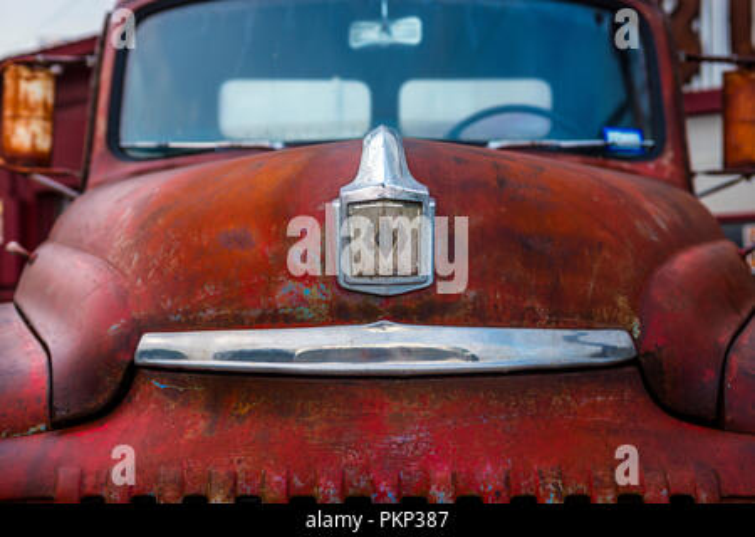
[request] will need to grip the hood emblem badge, how wide is it
(in meters)
[reply] 0.17 m
[request] Which has more distance from the camera: the steering wheel or the hood emblem badge?
[reply] the steering wheel
[request] Could you tell me how long the windshield wiper located at (x=567, y=145) is in the real world? (in meters)
[reply] 0.39 m
